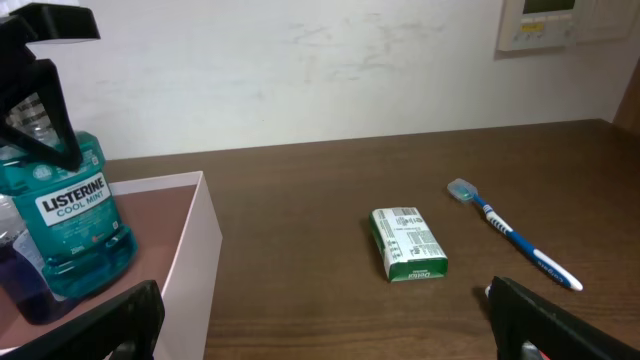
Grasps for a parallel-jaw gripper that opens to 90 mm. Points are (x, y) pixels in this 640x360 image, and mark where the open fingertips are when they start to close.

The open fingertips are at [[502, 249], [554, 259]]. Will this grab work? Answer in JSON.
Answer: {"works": false, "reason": "off_balance"}

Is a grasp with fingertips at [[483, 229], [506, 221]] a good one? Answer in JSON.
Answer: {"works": true}

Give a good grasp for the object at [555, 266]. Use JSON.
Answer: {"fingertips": [[485, 238], [519, 225]]}

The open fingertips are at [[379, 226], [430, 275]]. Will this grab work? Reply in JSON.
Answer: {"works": false, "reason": "too_narrow"}

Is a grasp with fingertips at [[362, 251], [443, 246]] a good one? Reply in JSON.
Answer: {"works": true}

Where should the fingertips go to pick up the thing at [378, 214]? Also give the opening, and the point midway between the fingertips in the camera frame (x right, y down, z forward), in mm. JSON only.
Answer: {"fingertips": [[364, 258], [438, 238]], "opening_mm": 88, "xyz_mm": [91, 74, 344]}

